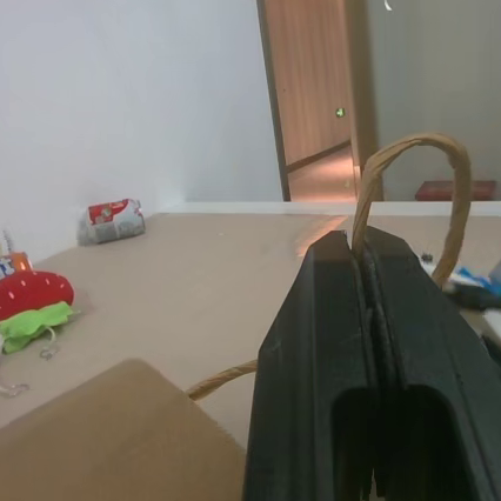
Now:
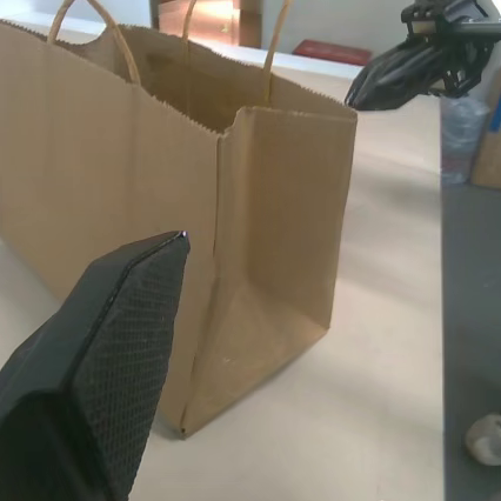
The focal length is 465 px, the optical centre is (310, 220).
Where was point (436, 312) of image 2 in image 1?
out of view
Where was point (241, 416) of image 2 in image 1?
out of view
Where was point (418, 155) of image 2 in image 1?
out of view
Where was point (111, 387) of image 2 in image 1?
on the gripper
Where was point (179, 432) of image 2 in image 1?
out of view
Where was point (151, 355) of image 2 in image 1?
on the gripper
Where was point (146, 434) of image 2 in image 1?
on the gripper
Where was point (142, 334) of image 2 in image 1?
on the gripper
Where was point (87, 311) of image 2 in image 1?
on the gripper
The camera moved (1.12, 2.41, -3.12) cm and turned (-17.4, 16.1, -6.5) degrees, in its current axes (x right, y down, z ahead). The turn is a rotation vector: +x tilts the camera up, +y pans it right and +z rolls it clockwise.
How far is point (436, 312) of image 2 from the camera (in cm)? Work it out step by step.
In image 1: out of view, so can't triangulate
Depth by eye ≈ 30.6 cm
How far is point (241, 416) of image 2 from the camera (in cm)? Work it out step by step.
In image 1: out of view, so can't triangulate
Depth by eye ≈ 22.5 cm
